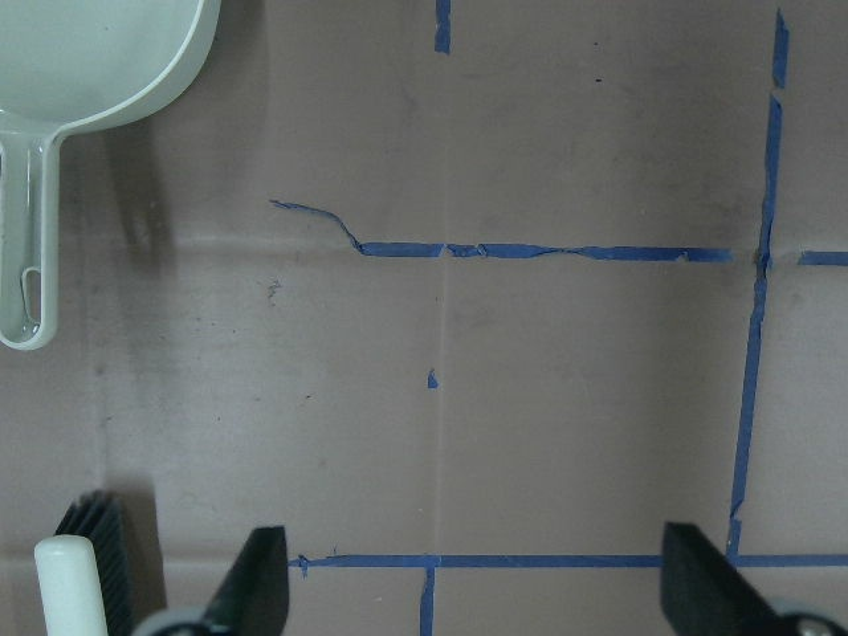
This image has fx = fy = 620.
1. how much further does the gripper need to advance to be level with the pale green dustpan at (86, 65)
11.0 in.
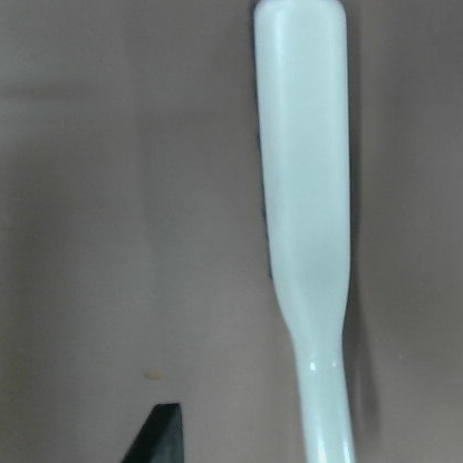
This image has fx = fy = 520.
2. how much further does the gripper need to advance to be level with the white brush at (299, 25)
2.5 in.
